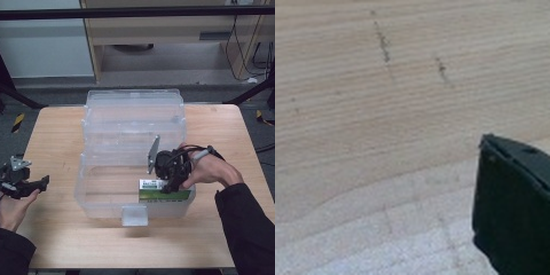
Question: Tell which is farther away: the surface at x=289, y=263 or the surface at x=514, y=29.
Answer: The surface at x=514, y=29.

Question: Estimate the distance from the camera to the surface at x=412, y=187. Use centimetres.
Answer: Approx. 18.0 cm.

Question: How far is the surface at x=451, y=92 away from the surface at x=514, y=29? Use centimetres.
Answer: Approx. 4.5 cm.

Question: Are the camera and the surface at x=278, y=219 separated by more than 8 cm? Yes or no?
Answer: Yes.

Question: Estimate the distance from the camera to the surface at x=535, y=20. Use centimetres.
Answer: Approx. 22.7 cm.

